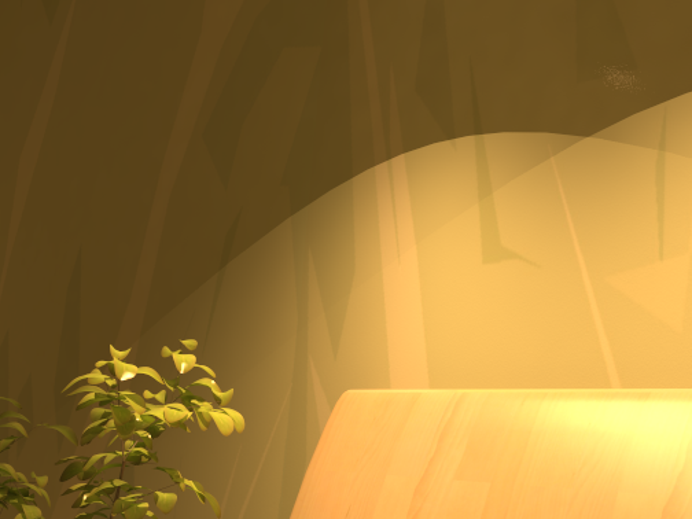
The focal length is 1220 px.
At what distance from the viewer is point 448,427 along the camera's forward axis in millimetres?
2028

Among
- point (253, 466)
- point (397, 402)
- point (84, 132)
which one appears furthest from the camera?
point (84, 132)

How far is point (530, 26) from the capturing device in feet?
7.17

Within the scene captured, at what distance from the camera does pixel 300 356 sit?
249cm

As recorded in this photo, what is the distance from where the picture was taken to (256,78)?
2.79 m

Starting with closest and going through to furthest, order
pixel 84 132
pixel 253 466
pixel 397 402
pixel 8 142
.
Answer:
pixel 397 402
pixel 253 466
pixel 84 132
pixel 8 142

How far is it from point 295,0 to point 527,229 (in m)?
0.92

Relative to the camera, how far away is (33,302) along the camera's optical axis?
3389mm

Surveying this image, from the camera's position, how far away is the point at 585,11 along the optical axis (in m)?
2.10

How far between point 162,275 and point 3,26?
145cm

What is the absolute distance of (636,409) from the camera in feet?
5.89

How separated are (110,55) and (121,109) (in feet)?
0.65

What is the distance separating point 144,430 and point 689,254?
938mm

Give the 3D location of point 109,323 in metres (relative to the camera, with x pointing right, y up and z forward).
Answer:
(-0.60, -0.16, 3.06)

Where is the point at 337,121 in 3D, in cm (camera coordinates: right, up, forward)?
(-2, 29, 254)

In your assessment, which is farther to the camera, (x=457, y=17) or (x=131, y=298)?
(x=131, y=298)

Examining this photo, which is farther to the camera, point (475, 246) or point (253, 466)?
point (253, 466)

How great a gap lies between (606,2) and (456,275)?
538 millimetres

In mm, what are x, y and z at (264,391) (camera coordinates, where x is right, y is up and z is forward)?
(-172, -276, 2549)

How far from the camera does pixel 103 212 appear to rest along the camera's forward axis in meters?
3.19

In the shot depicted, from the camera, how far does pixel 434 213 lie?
2278 mm

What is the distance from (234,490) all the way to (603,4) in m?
1.23

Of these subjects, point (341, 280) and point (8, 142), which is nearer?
point (341, 280)
